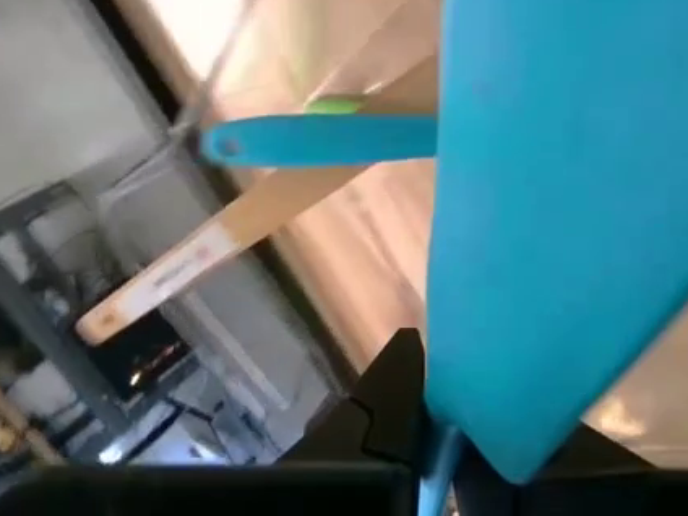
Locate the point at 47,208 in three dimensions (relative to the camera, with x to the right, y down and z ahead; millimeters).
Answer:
(-1407, -233, 2618)

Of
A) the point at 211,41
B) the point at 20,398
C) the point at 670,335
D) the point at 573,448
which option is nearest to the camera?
the point at 573,448

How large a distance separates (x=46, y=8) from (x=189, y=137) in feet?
7.970

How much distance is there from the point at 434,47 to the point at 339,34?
1.96 inches

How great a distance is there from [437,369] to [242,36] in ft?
0.851

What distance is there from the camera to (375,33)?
0.758 feet

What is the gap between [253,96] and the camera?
30.4 cm

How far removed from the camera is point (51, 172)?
2.678 m

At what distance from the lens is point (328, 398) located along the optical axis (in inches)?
16.43

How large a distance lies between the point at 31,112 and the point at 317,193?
2.954 metres

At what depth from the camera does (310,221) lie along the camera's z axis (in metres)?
0.334

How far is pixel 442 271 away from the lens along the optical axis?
0.065 m

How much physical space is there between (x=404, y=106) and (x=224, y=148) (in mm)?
74

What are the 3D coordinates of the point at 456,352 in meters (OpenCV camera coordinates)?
(0.015, 0.012, 0.066)

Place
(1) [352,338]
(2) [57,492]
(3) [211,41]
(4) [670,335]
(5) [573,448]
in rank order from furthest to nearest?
(1) [352,338] > (3) [211,41] > (4) [670,335] > (5) [573,448] > (2) [57,492]

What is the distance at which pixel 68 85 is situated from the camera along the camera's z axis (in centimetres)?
246.2

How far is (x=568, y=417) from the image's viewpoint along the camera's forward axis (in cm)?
5.6

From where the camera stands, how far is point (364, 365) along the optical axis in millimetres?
387

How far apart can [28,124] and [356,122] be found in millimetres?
3000

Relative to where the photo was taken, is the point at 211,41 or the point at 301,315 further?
the point at 301,315

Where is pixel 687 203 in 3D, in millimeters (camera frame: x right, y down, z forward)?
(29, -5, 42)

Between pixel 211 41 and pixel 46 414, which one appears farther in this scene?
pixel 46 414

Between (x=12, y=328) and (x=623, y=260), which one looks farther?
(x=12, y=328)
